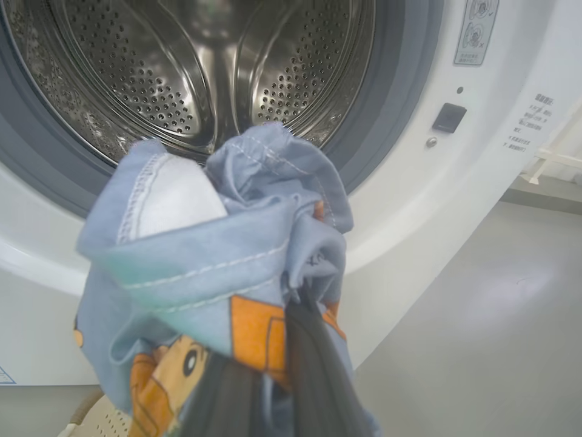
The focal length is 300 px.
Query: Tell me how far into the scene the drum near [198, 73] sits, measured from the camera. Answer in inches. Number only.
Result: 17.7
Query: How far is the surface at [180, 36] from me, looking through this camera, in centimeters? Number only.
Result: 41.2
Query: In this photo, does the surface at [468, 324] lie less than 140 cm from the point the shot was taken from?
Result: yes
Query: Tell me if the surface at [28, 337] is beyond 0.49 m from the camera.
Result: no
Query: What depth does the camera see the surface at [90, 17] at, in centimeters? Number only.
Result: 37.0
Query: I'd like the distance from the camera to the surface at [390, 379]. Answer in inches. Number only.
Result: 20.8
